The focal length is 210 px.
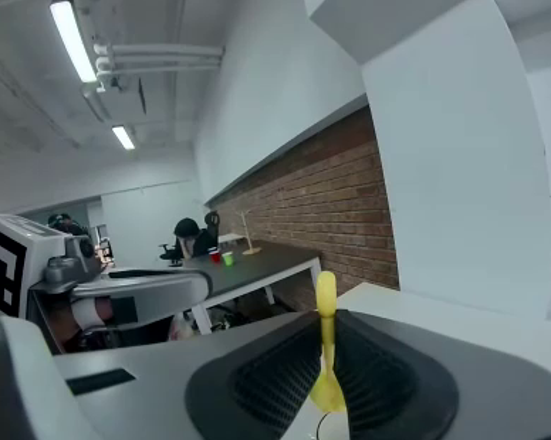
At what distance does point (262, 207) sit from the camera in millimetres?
2085

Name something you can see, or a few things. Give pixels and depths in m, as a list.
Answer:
- brush (325, 342): 0.106 m

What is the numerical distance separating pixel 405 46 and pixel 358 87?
0.235m

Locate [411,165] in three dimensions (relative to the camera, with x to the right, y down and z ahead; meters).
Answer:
(0.337, -0.139, 0.457)

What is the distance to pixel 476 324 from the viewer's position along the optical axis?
309 millimetres

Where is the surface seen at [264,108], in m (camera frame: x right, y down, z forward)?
(-0.090, -0.695, 1.270)

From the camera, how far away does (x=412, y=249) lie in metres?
0.506

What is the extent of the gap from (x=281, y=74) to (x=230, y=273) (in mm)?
1158

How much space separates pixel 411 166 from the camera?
1.503 feet

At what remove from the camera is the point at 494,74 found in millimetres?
218

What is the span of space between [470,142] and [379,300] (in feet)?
1.601

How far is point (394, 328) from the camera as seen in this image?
0.264ft

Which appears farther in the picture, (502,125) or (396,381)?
(502,125)

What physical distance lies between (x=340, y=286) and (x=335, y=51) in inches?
46.71

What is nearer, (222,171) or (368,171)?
(368,171)

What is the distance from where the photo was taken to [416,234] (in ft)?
1.596

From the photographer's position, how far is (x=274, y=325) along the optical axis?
0.320 ft

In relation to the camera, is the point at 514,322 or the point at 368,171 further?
the point at 368,171
